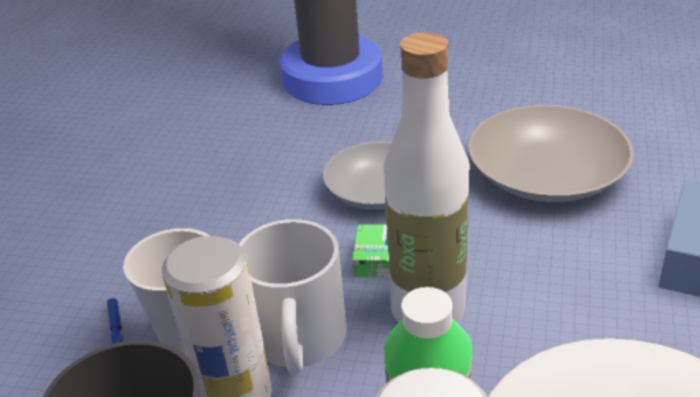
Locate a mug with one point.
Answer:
[297, 301]

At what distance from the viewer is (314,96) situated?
93.2 centimetres

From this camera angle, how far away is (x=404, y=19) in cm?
109.9

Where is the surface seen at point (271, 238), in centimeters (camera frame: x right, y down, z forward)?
(-5.9, 3.1, 65.0)

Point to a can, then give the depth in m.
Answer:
(219, 326), 0.537 m

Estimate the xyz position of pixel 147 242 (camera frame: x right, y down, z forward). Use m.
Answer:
(-0.151, 0.033, 0.641)

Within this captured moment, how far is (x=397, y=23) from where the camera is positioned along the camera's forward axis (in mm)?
1090

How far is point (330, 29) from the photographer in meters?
0.908

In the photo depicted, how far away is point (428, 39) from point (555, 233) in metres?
0.269

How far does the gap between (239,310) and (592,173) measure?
408 millimetres

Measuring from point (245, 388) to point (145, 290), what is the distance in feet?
0.324

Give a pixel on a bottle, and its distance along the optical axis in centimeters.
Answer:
(426, 182), 57.1 centimeters

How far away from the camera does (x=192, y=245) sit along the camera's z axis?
0.548m

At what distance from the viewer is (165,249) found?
2.139 feet

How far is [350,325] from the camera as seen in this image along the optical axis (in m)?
0.667

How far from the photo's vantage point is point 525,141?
84.3 centimetres
